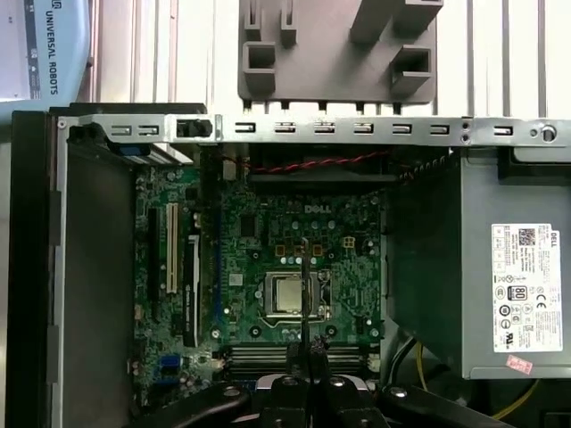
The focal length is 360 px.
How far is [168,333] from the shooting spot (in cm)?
34.6

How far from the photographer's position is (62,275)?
19.9cm

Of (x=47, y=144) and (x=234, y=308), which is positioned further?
(x=234, y=308)

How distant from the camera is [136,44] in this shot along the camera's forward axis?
0.367m

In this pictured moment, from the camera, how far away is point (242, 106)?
0.367 meters

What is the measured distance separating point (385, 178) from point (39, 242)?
0.655 ft

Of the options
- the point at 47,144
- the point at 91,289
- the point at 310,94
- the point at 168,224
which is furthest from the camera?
the point at 310,94

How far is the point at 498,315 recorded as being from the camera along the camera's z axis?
212mm

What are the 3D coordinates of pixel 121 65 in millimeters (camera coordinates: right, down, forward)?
(-170, -160, 366)

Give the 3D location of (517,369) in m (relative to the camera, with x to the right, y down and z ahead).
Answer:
(0.141, 0.091, 0.211)

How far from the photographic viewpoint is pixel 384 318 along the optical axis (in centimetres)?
36.2

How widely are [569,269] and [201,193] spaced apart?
25.5 centimetres

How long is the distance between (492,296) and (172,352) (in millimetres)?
284

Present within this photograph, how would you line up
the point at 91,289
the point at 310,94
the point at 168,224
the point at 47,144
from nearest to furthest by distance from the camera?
the point at 47,144 → the point at 91,289 → the point at 168,224 → the point at 310,94

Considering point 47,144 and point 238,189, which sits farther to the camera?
point 238,189

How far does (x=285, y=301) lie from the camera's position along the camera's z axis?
34.5 centimetres

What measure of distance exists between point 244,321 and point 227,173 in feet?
0.478

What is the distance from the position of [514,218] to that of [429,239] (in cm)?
5.9

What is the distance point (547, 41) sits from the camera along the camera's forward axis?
0.378 meters

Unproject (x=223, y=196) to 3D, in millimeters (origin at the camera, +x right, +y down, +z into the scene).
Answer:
(-60, -22, 352)

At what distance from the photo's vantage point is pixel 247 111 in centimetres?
36.8

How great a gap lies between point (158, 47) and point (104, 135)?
0.214 meters

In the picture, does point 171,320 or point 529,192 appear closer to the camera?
point 529,192
